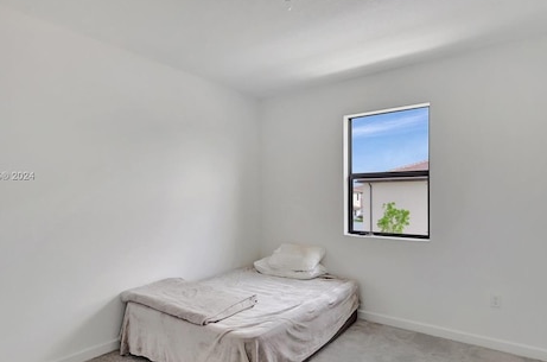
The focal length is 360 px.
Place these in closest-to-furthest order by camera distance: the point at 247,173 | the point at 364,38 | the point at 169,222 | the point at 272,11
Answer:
the point at 272,11 → the point at 364,38 → the point at 169,222 → the point at 247,173

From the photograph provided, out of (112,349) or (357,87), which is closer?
(112,349)

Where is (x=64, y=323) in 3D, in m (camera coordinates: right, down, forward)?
(-1.52, 1.03, 2.55)

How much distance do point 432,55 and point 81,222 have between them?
3207mm

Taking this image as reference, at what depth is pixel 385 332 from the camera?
3.25 m

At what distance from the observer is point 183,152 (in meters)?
3.50

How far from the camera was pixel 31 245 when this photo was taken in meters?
2.38

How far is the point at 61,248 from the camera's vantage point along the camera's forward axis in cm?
254

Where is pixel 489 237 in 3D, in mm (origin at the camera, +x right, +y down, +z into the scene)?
(1751, 461, 2960)

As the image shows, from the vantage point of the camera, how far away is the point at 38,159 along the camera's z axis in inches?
96.5

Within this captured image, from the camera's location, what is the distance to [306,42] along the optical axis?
283cm

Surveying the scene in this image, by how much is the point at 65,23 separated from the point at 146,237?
5.88 feet

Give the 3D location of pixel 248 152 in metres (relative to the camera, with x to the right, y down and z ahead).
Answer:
(-0.31, -0.35, 4.34)

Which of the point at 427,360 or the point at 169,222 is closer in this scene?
the point at 427,360

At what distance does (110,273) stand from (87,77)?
5.14 feet

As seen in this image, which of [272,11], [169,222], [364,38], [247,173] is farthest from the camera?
[247,173]

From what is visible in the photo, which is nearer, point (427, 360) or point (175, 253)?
point (427, 360)

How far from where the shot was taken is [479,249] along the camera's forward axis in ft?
9.85

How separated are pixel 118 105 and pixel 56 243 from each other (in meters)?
1.19

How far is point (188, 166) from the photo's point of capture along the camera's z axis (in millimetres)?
3548

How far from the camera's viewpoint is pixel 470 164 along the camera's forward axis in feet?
10.0

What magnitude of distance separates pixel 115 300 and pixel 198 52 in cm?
218

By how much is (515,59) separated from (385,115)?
3.78ft
